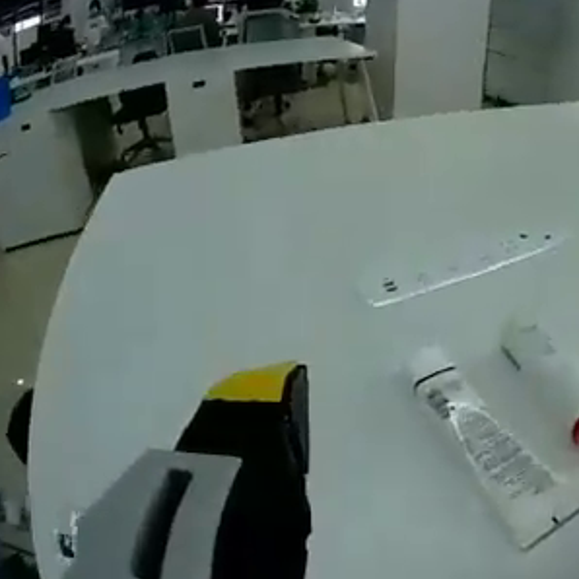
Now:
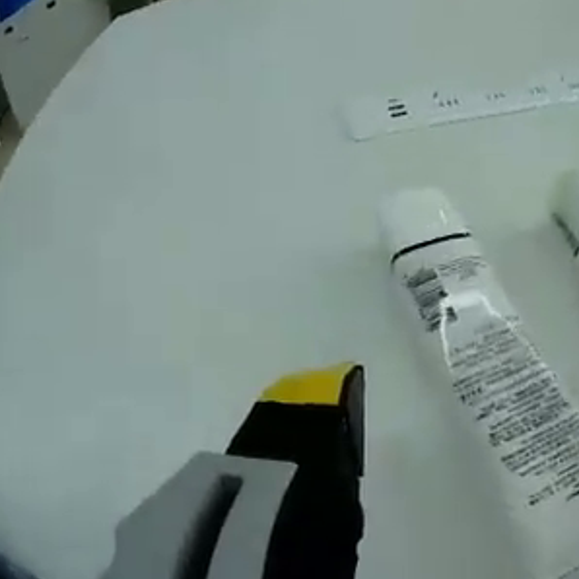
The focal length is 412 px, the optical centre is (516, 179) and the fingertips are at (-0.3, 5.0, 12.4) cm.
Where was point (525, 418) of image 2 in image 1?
[501, 457]
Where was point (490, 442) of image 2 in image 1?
[484, 469]
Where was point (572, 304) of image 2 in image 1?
[518, 397]
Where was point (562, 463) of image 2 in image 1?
[524, 477]
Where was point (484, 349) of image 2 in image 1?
[473, 424]
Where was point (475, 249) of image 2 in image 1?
[459, 374]
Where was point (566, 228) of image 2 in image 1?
[510, 355]
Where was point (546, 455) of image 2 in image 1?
[515, 474]
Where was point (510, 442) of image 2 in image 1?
[494, 468]
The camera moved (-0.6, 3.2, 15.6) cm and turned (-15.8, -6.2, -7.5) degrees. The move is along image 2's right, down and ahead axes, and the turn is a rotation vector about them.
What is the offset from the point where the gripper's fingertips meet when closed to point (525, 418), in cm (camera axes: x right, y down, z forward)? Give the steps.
Same point in image 1: (501, 457)
Lens distortion: too large to triangulate
Depth by eye ≈ 13.9 cm
Right of the camera ≈ 0.3 cm
Down from the camera ≈ 9.2 cm
Offset = (right, down, depth) - fingertips = (0.3, 9.2, 13.9) - (-0.3, 5.0, 12.4) = (0.6, 4.2, 1.5) cm
Between the fingers? no
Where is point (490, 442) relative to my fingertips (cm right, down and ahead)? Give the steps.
Same point in image 1: (484, 469)
Lens distortion: too large to triangulate
Depth by eye ≈ 13.1 cm
Right of the camera ≈ -1.0 cm
Down from the camera ≈ 9.8 cm
Offset = (right, down, depth) - fingertips = (-1.0, 9.8, 13.1) - (-0.3, 5.0, 12.4) = (-0.7, 4.8, 0.7) cm
Between the fingers? no
